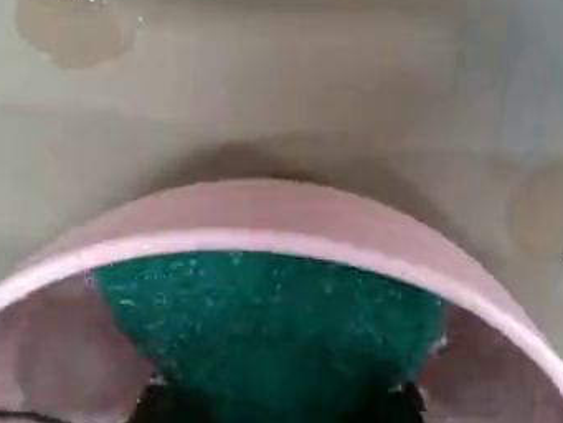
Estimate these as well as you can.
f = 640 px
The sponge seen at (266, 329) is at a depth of 12.4cm.
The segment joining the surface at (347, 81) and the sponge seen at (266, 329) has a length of 5.6cm.
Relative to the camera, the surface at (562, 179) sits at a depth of 14.5cm.
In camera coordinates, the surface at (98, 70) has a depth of 14.4cm.
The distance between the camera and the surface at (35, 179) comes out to 16.1cm.
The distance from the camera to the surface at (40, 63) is 14.5cm.
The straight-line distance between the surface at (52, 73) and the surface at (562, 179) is 12.0cm.
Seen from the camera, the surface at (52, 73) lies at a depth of 14.6cm.
